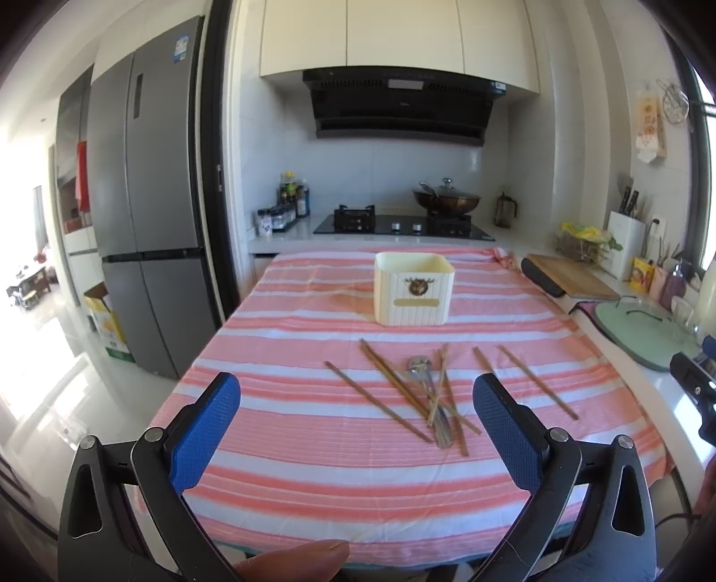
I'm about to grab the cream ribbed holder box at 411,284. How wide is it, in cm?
roughly 16.3cm
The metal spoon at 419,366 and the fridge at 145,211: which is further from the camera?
the fridge
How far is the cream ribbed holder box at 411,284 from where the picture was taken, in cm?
roughly 54.5cm
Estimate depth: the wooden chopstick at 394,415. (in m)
roughly 0.376m
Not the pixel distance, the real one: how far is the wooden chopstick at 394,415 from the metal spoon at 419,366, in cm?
roughly 12.0cm
